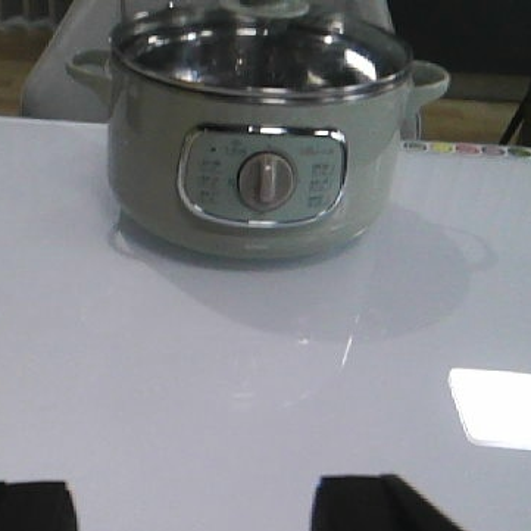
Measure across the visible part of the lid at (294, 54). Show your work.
True size ≈ 23.3 cm
Edge pixels: (114, 56), (411, 53)
Size in pixels = √((411 − 114)² + (56 − 53)²) = 297 px
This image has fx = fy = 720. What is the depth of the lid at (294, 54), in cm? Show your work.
Distance from the camera = focal length × true size / size in pixels = 720 × 23.3 / 297 = 56.5 cm
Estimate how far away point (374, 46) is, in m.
0.582
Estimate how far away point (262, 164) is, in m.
0.505
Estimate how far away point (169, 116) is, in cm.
51.7
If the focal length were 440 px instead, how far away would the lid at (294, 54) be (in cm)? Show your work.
Distance from the camera = focal length × true size / size in pixels = 440 × 23.3 / 297 = 34.5 cm
